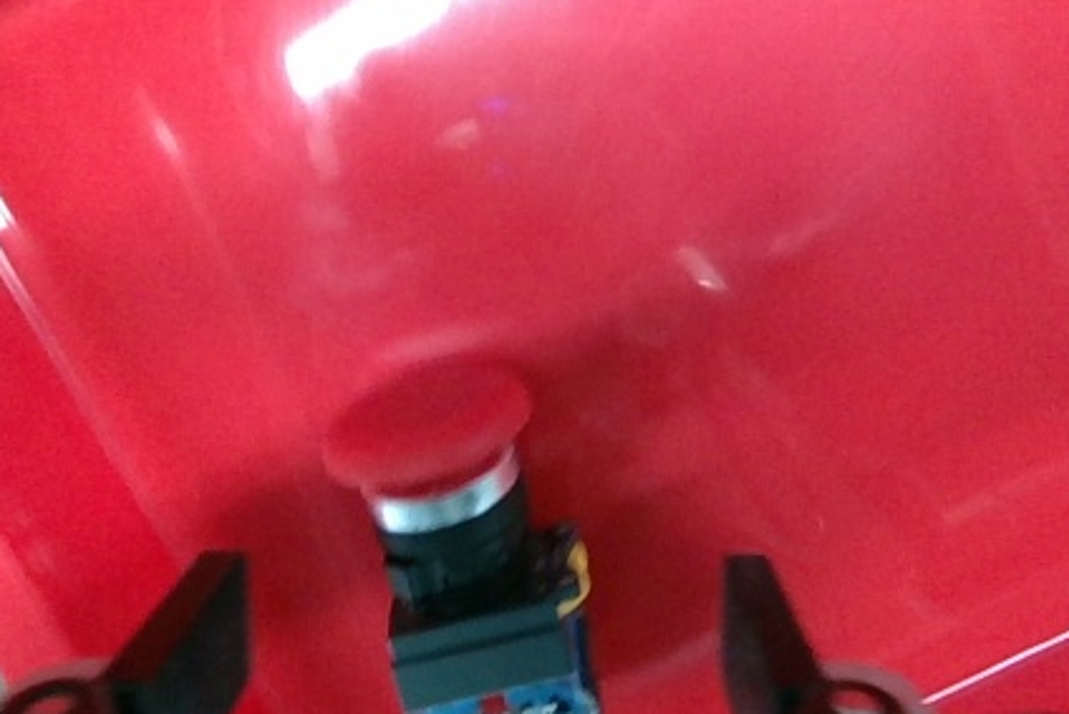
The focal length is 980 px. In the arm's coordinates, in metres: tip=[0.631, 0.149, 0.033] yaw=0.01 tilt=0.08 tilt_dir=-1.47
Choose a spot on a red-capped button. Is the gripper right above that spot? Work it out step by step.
Red-capped button: pixel (452, 573)
Where the gripper would land: (487, 577)
Gap right in the image ≈ -0.006 m
Gap up in the image ≈ 0.001 m
Image right, in the arm's axes = (cos(yaw), sin(yaw)) = (cos(0.01), sin(0.01)) = (1.000, 0.010)
Image up, in the arm's axes = (-sin(yaw), cos(yaw)) = (-0.010, 1.000)
Move = gap right × image right + gap up × image up = -0.006 × (1.000, 0.010) + 0.001 × (-0.010, 1.000) = (-0.006, 0.001) m
New position = tip + move = (0.631, 0.149) + (-0.006, 0.001) = (0.625, 0.150) m
Distance to move = √((-0.006)² + 0.001²) = 0.006 m
Lined up (within 0.02 m)? 0.006 < 0.02, so yes
